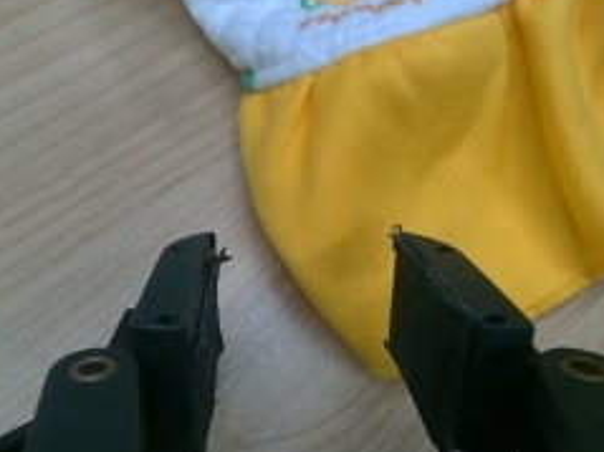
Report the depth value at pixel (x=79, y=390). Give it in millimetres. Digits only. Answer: 63
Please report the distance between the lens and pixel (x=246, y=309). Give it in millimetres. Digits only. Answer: 128
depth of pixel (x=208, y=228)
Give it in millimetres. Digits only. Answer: 136
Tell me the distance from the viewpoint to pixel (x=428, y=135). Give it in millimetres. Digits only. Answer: 141
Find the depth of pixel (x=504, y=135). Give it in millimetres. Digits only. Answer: 149
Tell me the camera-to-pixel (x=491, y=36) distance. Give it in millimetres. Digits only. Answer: 141
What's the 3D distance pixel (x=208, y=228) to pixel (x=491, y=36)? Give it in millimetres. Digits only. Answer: 84
